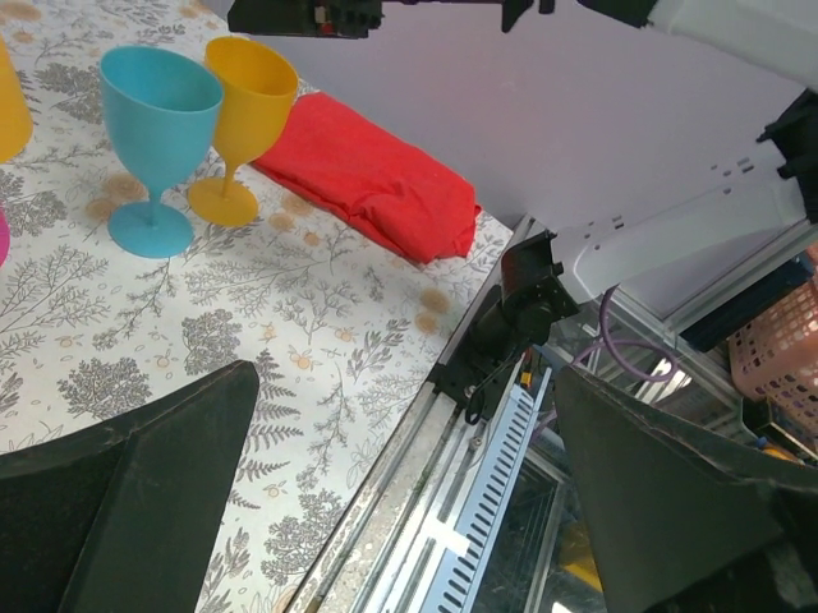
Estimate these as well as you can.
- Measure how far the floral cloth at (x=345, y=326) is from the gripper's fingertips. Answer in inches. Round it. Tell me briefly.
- The distance separating the floral cloth at (x=345, y=326) from the fingertips is 15 inches.
